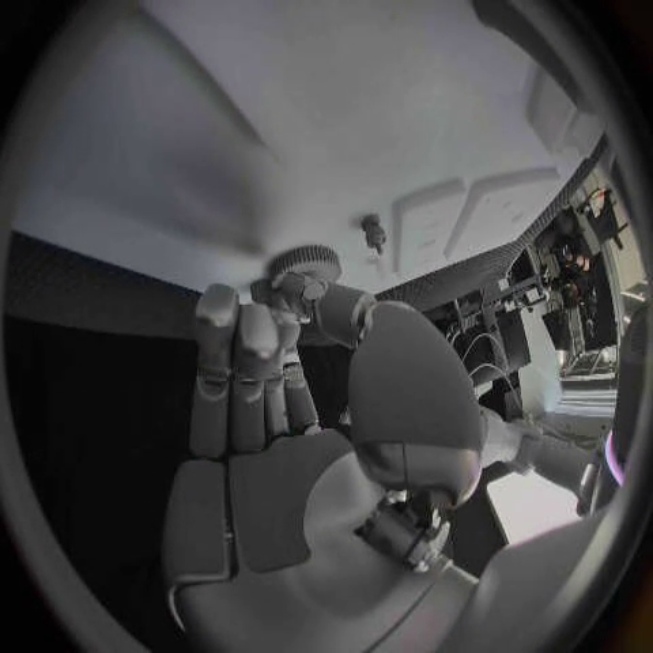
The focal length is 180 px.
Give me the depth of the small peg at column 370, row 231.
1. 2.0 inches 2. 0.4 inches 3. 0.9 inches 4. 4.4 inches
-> 4
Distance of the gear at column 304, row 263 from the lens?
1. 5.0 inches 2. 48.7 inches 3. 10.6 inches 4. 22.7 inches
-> 1
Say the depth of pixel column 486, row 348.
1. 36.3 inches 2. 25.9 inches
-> 1
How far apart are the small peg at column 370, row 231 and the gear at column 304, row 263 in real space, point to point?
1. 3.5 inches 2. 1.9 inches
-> 2
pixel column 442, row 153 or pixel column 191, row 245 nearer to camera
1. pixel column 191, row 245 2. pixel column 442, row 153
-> 2
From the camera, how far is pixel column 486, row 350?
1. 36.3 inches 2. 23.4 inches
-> 1
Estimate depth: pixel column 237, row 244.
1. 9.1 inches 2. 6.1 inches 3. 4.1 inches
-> 3
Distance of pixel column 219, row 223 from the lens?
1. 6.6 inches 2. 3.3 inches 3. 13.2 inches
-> 2
